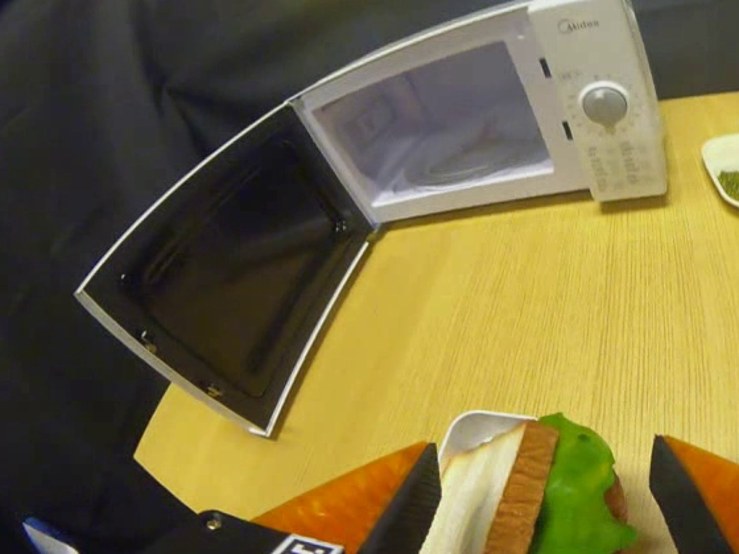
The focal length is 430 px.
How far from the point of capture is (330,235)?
535mm

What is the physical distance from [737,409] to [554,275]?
21.2 centimetres

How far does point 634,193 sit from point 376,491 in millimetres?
380

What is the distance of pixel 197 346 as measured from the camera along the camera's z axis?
0.371 metres

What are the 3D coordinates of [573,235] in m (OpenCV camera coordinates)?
(0.199, -0.048, 0.380)

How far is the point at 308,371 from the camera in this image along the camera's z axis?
458 mm

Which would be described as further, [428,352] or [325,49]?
[325,49]

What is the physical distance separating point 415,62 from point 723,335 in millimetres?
383

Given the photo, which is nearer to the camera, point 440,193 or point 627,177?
point 627,177

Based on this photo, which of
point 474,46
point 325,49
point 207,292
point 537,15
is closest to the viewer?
point 537,15

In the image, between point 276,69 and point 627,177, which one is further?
point 276,69

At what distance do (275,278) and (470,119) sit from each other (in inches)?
12.27

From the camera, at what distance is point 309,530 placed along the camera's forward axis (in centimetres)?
9.6

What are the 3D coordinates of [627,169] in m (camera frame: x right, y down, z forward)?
(0.233, -0.118, 0.329)

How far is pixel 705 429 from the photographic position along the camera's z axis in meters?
0.181

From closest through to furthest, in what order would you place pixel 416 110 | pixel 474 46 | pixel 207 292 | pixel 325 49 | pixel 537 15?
pixel 537 15
pixel 474 46
pixel 207 292
pixel 416 110
pixel 325 49

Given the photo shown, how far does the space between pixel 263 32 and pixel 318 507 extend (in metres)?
0.981

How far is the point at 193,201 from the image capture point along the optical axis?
1.271 feet

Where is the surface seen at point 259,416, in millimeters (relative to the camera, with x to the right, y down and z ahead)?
(-122, 152, 401)

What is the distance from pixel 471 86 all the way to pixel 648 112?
20.8 cm

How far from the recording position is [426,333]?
396 mm

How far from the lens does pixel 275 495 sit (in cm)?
35.4

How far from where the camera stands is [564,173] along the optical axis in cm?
39.1
